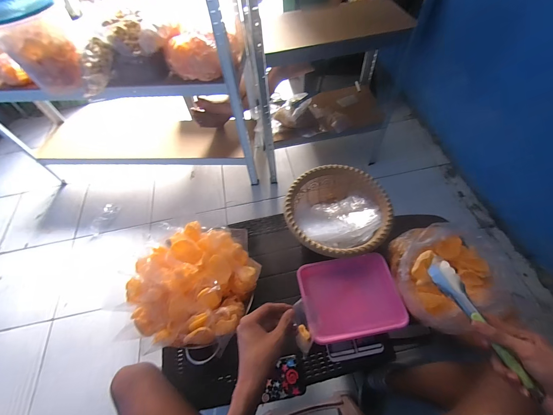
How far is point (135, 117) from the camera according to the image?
198.3cm

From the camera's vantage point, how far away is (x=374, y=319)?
632 mm

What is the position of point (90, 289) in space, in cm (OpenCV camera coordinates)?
(-90.6, 40.0, 125.5)

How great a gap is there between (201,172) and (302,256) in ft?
3.433

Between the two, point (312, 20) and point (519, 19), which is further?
point (312, 20)

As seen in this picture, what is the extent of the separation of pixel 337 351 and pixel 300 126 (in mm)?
960

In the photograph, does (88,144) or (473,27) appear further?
(88,144)

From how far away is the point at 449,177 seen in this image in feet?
4.855

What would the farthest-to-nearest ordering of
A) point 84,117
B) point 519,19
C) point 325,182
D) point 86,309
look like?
point 84,117, point 86,309, point 519,19, point 325,182

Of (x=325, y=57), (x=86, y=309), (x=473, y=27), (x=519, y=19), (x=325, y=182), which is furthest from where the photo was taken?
(x=325, y=57)

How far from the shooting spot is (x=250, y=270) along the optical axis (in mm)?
598

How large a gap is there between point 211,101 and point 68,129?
3.410ft

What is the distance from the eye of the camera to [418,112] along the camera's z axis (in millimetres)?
1675

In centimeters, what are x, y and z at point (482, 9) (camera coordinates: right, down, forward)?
(77.8, -74.8, 97.4)

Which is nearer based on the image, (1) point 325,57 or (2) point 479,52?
(2) point 479,52

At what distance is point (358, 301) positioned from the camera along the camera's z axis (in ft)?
2.130

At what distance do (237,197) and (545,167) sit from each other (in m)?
1.302

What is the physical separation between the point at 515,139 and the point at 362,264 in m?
0.916

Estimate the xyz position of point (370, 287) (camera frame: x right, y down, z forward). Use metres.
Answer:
(0.239, 0.204, 0.655)

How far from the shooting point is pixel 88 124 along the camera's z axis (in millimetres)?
1717

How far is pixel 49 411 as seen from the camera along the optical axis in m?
1.051

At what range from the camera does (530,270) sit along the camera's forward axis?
1161 mm

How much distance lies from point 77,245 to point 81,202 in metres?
0.319
